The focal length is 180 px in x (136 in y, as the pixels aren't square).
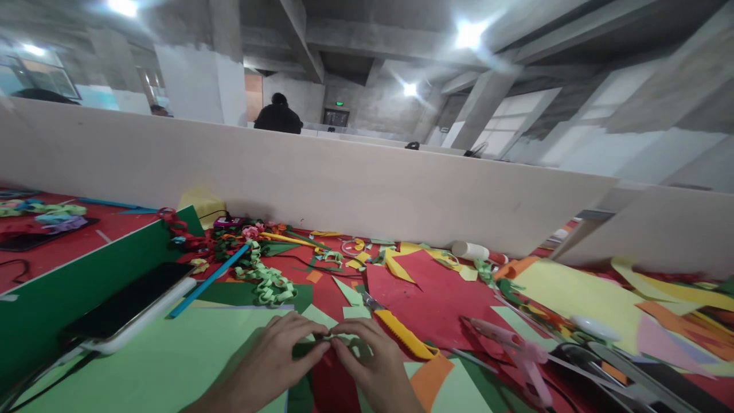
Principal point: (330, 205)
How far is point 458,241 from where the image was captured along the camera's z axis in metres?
0.630

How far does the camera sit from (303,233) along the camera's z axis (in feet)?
2.053

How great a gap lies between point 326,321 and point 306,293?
78mm

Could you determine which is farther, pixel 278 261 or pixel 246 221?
pixel 246 221

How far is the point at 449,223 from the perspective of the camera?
61.5 centimetres

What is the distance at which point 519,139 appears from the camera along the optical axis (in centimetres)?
459.8

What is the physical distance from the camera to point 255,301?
375 millimetres

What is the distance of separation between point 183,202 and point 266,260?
0.420 m

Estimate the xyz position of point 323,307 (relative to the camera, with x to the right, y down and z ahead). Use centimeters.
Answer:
(-1.4, 28.8, 38.3)

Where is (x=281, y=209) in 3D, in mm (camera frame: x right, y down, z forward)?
(-171, 22, 624)

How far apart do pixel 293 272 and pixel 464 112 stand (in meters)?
4.988

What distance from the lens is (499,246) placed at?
667 millimetres

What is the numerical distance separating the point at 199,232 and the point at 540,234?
1.129 meters

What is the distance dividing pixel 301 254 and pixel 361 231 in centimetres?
24.0

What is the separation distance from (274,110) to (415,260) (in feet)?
7.709

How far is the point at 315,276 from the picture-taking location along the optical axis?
0.460 meters

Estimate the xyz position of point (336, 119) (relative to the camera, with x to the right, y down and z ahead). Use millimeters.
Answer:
(200, -3684, 5877)

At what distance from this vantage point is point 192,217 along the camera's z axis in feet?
1.631

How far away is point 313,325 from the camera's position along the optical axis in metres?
0.276
